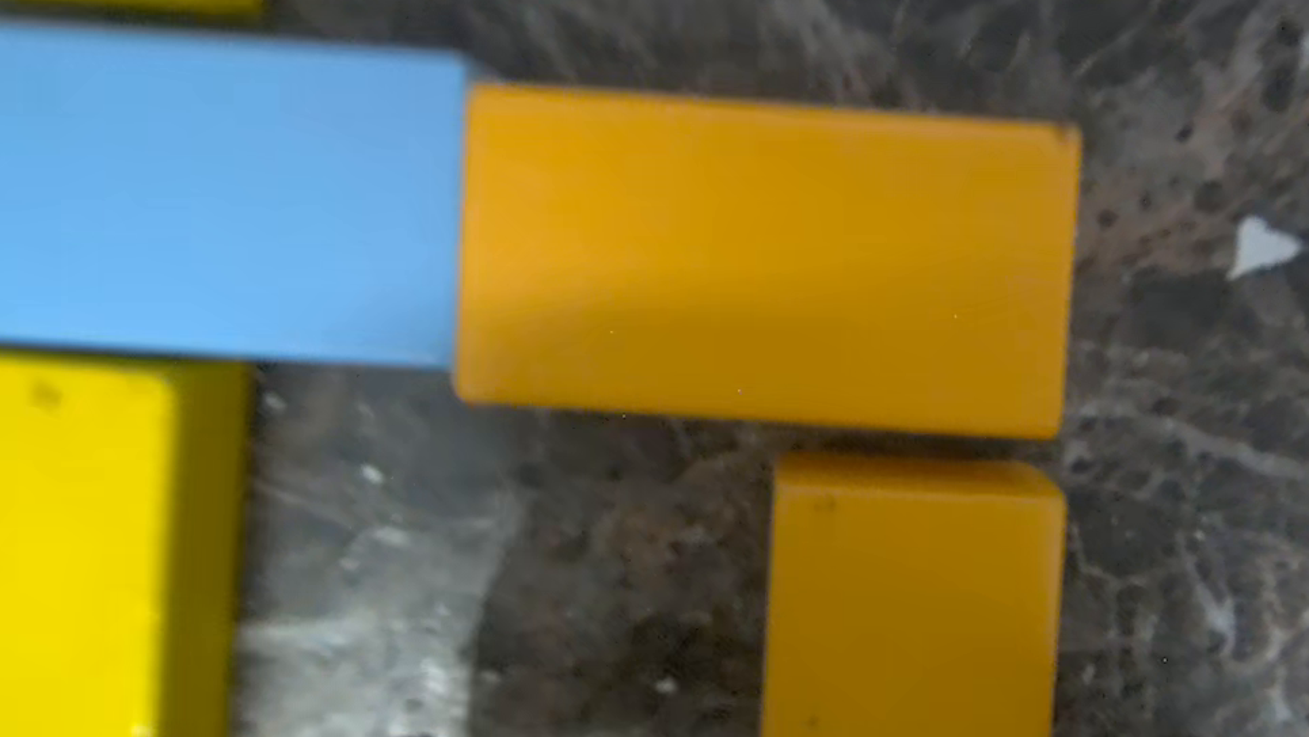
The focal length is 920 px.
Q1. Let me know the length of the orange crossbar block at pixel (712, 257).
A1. Approximately 6.0 centimeters.

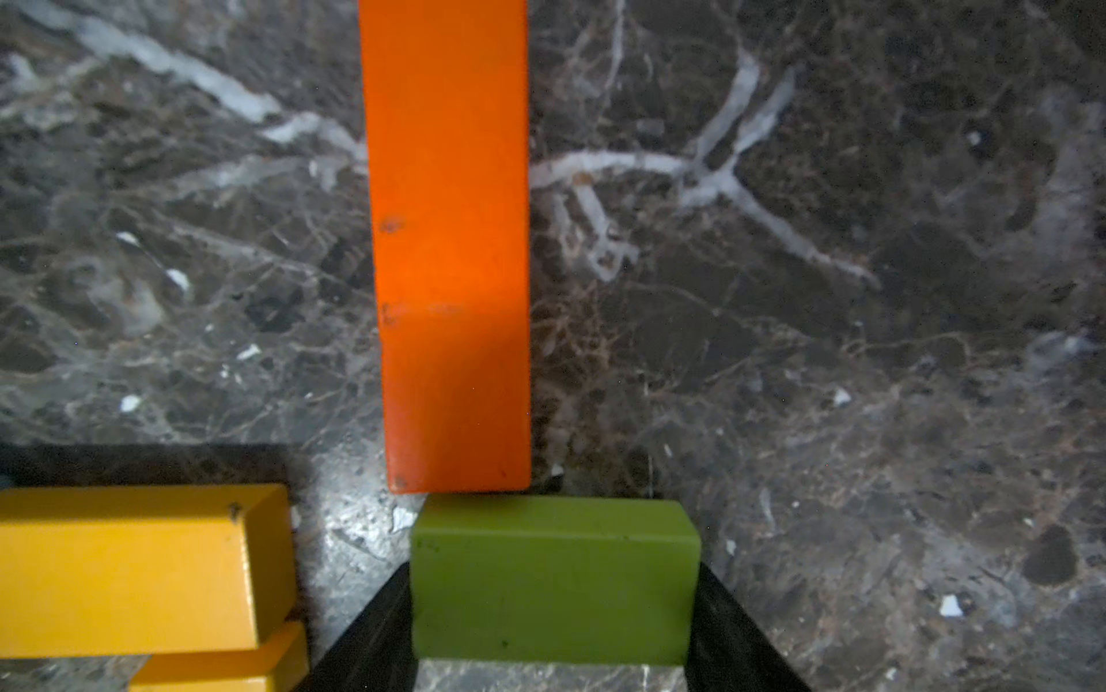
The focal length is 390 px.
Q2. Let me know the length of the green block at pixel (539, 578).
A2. Approximately 6.0 centimeters.

